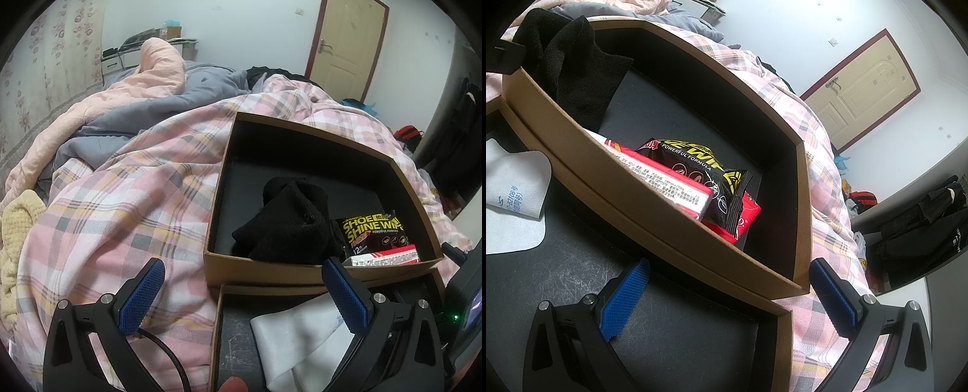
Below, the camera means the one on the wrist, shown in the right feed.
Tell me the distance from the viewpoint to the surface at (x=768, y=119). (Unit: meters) It's 0.257 meters away.
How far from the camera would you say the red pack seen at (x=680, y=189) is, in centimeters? Roughly 10.9 centimeters from the viewpoint.
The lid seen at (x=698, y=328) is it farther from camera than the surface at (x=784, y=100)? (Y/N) N
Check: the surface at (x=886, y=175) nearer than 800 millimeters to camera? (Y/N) N
